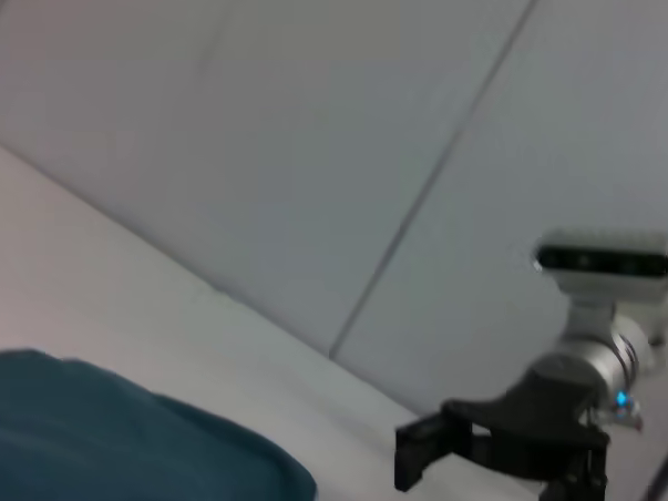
(1) Need depth of the spot at pixel (306, 261) from the camera.
Solution: 0.933 m
(2) What distance is the spot at pixel (43, 315) from the camera at?
Solution: 0.574 m
(3) How far does the camera sit from the spot at pixel (319, 271)?
Solution: 0.927 m
